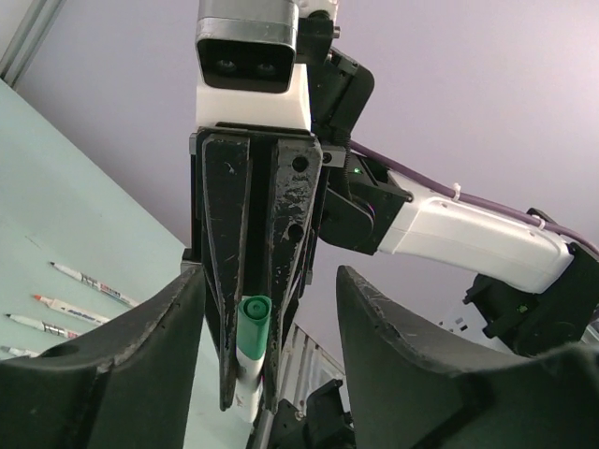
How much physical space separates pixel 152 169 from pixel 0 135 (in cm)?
24.7

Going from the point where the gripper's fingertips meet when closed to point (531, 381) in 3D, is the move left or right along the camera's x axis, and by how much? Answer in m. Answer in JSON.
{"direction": "right", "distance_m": 0.036}

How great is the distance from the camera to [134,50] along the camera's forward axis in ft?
2.27

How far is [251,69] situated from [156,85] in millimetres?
606

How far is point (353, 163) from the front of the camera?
31.8cm

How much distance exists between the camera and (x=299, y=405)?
2.192ft

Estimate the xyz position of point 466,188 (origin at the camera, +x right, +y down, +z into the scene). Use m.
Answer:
(0.292, -0.063, 0.723)

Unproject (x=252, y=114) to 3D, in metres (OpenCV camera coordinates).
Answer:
(-0.024, -0.054, 0.197)

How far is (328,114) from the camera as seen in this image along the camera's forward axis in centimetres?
27.2

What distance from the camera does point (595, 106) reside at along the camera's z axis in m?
0.66

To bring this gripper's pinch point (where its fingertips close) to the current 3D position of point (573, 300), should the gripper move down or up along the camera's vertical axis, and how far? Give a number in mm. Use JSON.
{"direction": "down", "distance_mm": 50}

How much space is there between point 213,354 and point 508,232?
0.44m

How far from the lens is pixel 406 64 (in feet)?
2.19

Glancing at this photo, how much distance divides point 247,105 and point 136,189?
650mm

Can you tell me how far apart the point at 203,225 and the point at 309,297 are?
64.4 cm

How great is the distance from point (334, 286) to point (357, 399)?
0.70 metres

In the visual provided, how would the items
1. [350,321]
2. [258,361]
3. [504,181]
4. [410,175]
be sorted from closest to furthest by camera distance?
[350,321], [258,361], [410,175], [504,181]

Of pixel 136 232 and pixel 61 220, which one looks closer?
pixel 61 220

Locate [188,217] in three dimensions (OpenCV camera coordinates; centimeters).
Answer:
(-22.0, -1.4, 78.4)

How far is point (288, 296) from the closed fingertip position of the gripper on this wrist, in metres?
0.04

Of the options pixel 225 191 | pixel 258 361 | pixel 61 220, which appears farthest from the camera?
pixel 61 220

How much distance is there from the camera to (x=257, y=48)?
6.49 inches

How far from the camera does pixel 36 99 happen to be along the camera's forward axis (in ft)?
2.40

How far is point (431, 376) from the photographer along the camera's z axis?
6.2 centimetres

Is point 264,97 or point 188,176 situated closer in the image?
point 264,97

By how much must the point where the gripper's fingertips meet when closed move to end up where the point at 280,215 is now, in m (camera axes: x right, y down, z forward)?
(0.002, -0.022, 0.041)

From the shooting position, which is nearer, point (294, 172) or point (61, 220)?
point (294, 172)
